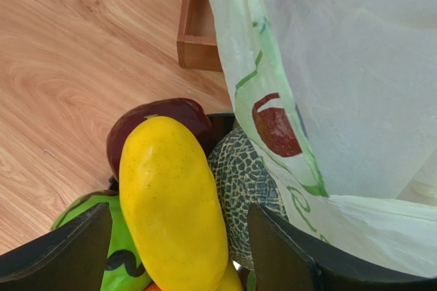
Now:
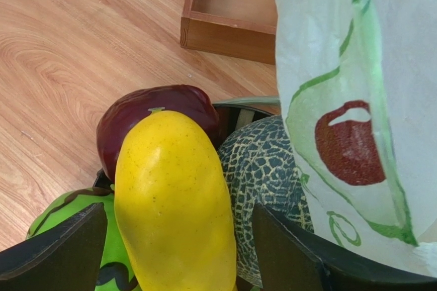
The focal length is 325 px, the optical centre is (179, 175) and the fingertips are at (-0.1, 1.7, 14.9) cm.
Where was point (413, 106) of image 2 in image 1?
[364, 100]
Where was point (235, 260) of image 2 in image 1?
[225, 241]
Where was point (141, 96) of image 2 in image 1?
[142, 109]
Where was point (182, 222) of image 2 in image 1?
[174, 205]
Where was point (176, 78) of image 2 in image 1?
[177, 94]
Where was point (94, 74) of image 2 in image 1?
[105, 96]
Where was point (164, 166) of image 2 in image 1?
[155, 159]
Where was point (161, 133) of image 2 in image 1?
[152, 133]
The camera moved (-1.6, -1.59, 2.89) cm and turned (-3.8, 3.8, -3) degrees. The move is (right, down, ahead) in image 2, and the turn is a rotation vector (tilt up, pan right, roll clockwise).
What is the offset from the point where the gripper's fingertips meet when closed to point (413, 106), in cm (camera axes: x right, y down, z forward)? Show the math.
In image 1: (364, 100)
Lens distortion: small
Corrected for the turn = (364, 100) rotated by (3.8, -3.8, 3) degrees = (343, 89)
Parallax in x = 343 - 413 = -70 px
Pixels from centre = 343 - 179 = 164 px
Depth = (focal length * move right - pixels from centre * move ahead) / parallax = (325 * (-1.6) - 164 * 2.89) / (-70) = (-520 - 473.96) / (-70) = -993.96 / (-70) = 14.2 cm
Right of the camera ≈ 10.4 cm
Down from the camera ≈ -3.0 cm
From the fingertips = (right, down, depth) - fingertips = (10.4, -3.0, 14.2) - (-0.1, 1.7, 14.9) = (10.5, -4.7, -0.7) cm
If I closed now, would that point be between the fingertips? no
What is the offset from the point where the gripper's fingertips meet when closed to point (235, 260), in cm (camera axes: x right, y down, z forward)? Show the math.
In image 1: (225, 241)
Lens distortion: small
Corrected for the turn = (225, 241) rotated by (3.8, -3.8, 3) degrees = (200, 220)
Parallax in y = 220 - 260 = -40 px
Pixels from centre = 220 - 175 = 45 px
Depth = (focal length * move down - pixels from centre * move ahead) / parallax = (325 * (-1.59) - 45 * 2.89) / (-40) = (-516.75 - 130.05) / (-40) = -646.8 / (-40) = 16.2 cm
Right of the camera = (x - centre x) * depth / focal length = (235 - 179) * 16.2 / 325 = 2.8 cm
Down from the camera = (y - centre y) * depth / focal length = (260 - 175) * 16.2 / 325 = 4.2 cm
From the fingertips = (right, down, depth) - fingertips = (2.8, 4.2, 16.2) - (-0.1, 1.7, 14.9) = (2.9, 2.5, 1.3) cm
If I closed now, would that point be between the fingertips? no
